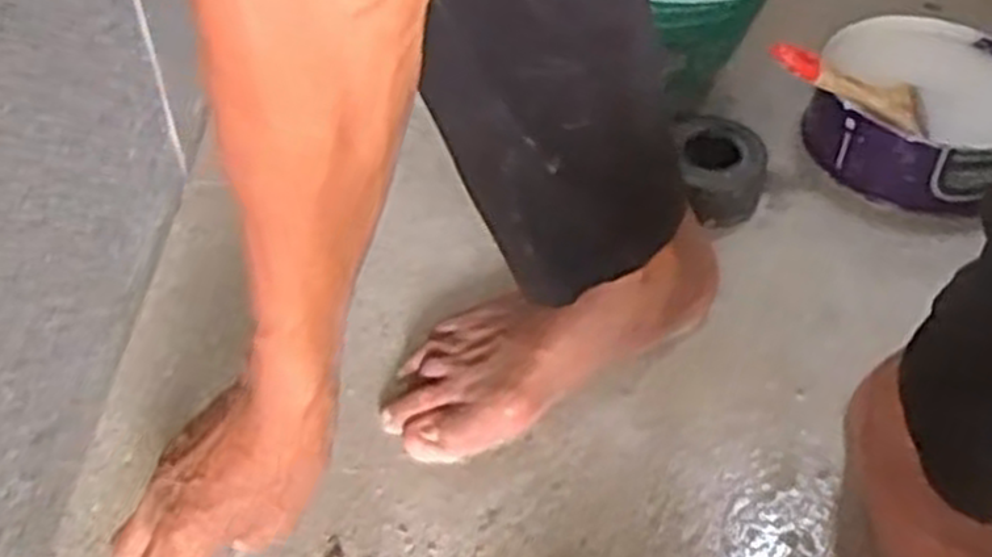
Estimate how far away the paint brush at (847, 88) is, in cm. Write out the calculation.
Edge pixels: (771, 46), (924, 122)
True size parallel to the image plane ≈ 13.0 cm
Size in pixels = sqrt((924 - 771)^2 + (122 - 46)^2) = 171 px
Focal length ≈ 990 px
Depth = focal length * true size / size in pixels = 990 * 13.0 / 171 = 75.3 cm
